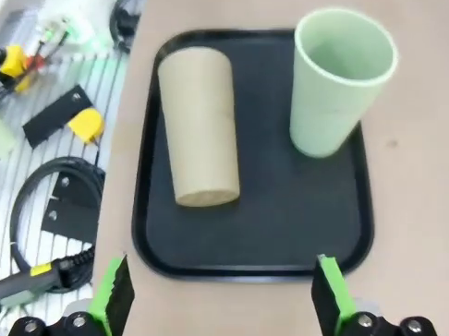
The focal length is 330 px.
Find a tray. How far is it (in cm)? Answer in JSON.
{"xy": [302, 208], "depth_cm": 35.6}
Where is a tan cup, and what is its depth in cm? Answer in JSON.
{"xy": [193, 74], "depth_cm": 33.5}
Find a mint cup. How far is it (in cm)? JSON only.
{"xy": [345, 60], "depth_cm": 30.4}
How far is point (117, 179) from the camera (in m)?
0.39
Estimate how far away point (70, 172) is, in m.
0.54
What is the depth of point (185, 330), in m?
0.32
